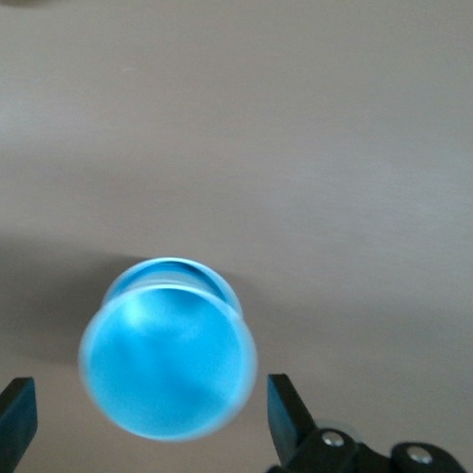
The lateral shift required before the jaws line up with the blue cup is 0.2in to the right.
